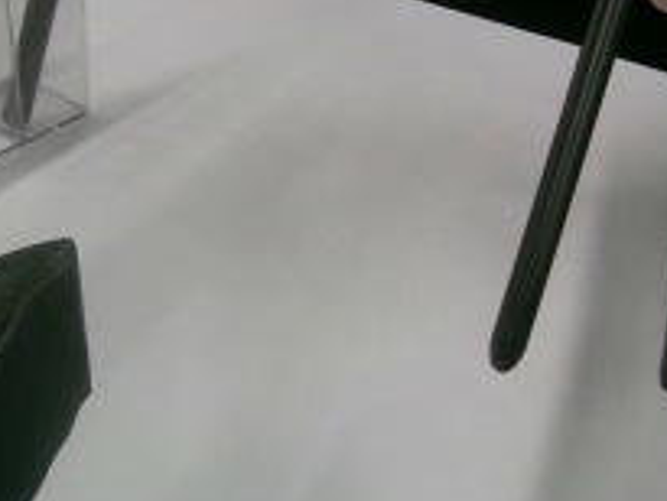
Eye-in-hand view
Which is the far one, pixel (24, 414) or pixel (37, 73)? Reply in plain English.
Pixel (37, 73) sits farther back.

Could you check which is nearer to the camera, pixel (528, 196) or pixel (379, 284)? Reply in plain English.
That's pixel (379, 284).

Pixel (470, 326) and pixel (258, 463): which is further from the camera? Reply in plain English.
Probably pixel (470, 326).

